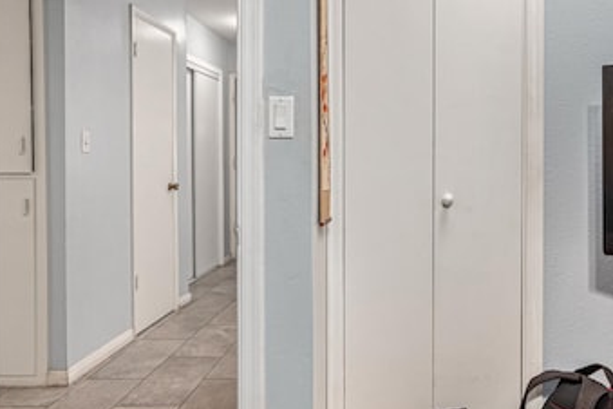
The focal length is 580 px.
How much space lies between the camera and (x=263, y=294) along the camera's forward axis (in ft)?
5.25

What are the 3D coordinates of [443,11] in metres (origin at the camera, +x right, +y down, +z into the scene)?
(0.47, -0.65, 1.88)

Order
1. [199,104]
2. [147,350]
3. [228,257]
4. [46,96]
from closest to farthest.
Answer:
[46,96] → [147,350] → [199,104] → [228,257]

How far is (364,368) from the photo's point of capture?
1.99 metres

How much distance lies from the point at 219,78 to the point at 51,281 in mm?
3549

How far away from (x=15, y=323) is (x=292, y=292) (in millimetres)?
2160

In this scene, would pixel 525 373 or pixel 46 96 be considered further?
pixel 46 96

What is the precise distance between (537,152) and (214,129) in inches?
184

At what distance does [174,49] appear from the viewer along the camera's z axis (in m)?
4.46

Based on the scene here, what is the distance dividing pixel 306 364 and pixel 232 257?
209 inches

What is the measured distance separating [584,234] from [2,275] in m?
2.82

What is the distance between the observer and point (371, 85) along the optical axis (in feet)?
6.34

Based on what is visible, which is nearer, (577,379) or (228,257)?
(577,379)

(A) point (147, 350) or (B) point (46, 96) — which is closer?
(B) point (46, 96)

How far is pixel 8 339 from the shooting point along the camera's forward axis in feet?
10.4

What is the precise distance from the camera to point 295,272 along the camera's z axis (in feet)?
5.23

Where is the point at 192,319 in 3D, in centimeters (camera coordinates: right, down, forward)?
(-80, 82, 433)

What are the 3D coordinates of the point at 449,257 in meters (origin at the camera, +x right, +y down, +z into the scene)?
(0.49, 0.18, 1.93)

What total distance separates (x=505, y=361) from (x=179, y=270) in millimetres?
3235

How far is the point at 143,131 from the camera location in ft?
13.2

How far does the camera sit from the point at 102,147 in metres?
3.49

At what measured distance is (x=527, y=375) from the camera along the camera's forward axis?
1916 mm

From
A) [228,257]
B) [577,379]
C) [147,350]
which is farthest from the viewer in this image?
[228,257]
